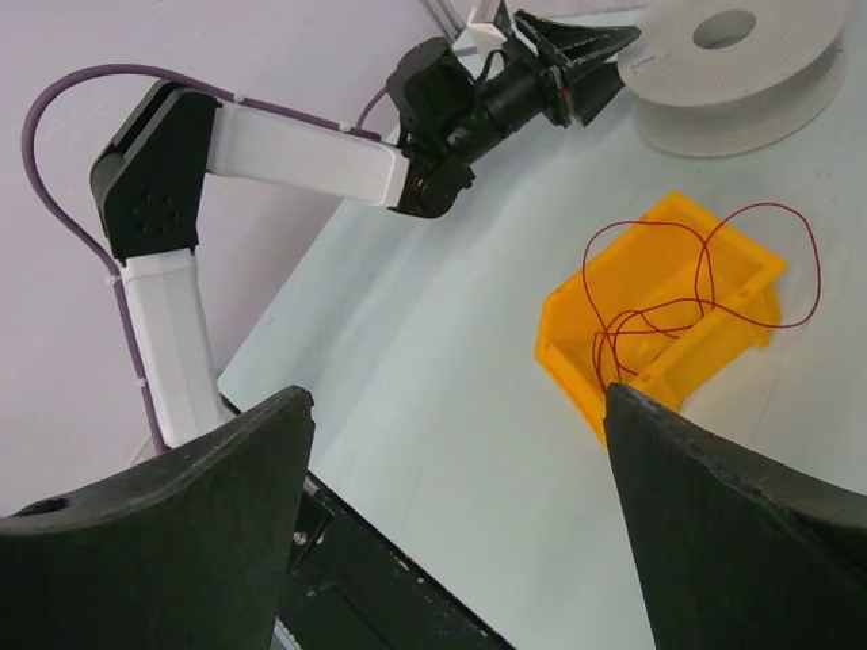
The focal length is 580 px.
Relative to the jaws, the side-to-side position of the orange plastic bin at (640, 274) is 15.5 centimeters to the right.
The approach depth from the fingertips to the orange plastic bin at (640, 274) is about 27.1 centimeters.
